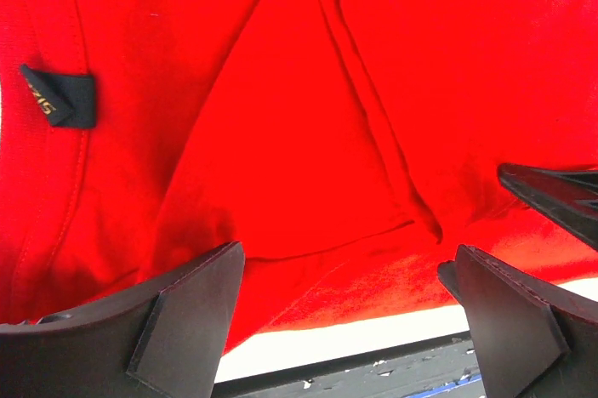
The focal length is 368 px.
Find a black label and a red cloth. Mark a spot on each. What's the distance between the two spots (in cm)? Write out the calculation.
Black label: at (58, 96), depth ≈ 11.0 cm
Red cloth: at (334, 153), depth ≈ 15.8 cm
Gap across the image ≈ 8.2 cm
Depth gap = 15.8 - 11.0 = 4.8 cm
Total distance = √(gap across the image² + depth gap²) = √(8.2² + 4.8²) = 9.5 cm
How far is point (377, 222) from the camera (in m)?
0.185
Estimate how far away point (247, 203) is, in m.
0.149
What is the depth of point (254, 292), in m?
0.165
